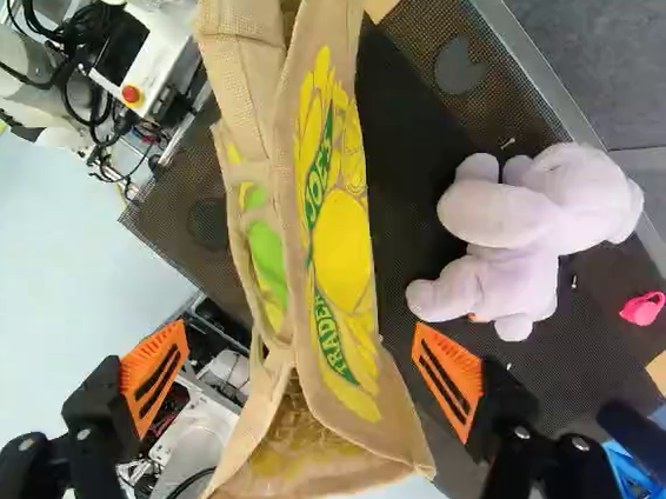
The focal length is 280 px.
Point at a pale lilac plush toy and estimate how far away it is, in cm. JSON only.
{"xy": [565, 200], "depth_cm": 29.4}
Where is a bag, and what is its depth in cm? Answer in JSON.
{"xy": [327, 426], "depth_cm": 22.4}
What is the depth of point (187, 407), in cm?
69.3
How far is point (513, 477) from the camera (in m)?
0.090
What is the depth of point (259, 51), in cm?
19.7
